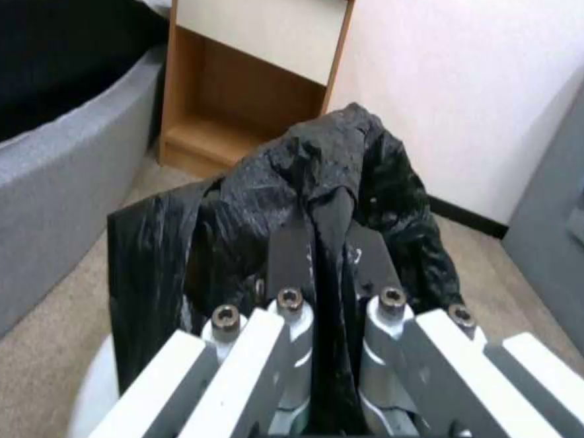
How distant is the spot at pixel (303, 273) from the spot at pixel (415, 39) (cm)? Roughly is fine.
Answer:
It's about 113 centimetres.
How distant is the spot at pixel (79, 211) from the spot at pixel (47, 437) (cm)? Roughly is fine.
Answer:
It's about 27 centimetres.
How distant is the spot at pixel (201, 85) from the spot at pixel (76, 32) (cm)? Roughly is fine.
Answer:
It's about 60 centimetres.
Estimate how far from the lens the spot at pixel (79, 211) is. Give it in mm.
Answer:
The spot at pixel (79, 211) sits about 535 millimetres away.
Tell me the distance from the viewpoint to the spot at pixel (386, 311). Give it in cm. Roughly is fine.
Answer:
That's 9 centimetres.
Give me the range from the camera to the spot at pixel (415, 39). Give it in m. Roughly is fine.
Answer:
Around 1.06 metres.
